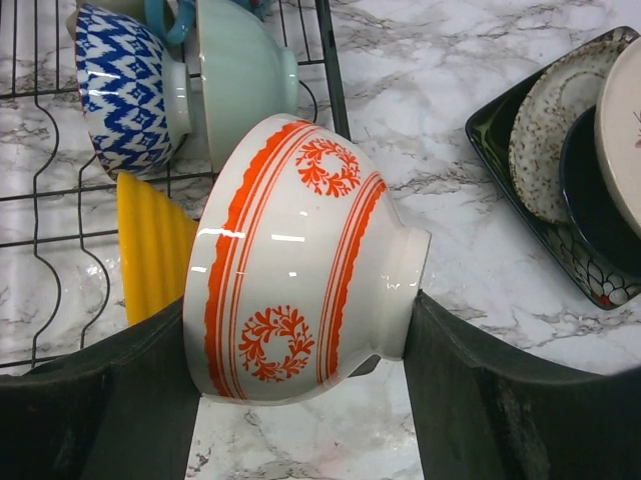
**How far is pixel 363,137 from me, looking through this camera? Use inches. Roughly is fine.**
14

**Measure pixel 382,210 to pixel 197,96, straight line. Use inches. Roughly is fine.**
9

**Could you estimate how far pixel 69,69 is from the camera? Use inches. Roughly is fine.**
14

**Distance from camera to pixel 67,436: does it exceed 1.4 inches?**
Yes

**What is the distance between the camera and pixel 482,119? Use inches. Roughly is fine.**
13

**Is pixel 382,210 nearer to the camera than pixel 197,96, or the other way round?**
pixel 382,210

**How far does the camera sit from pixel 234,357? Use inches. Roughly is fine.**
4

